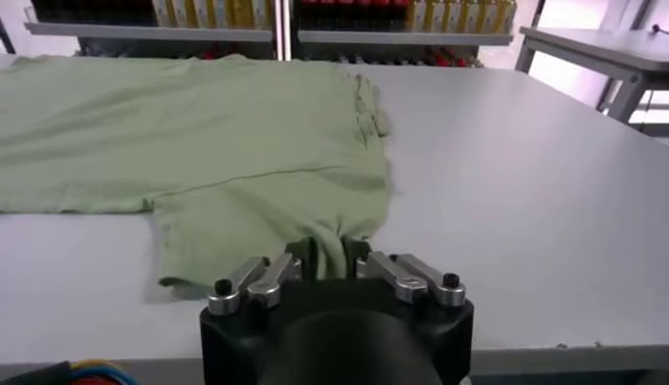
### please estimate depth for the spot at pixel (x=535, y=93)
55.2 centimetres.

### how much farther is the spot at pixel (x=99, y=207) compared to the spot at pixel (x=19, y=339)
9.3 centimetres.

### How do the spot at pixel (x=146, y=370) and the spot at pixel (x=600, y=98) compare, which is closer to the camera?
The spot at pixel (x=146, y=370).

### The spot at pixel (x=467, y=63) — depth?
146.2 centimetres.

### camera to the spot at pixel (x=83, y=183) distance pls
29.5 centimetres.

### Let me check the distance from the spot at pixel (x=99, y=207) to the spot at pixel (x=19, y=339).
11.7 centimetres.

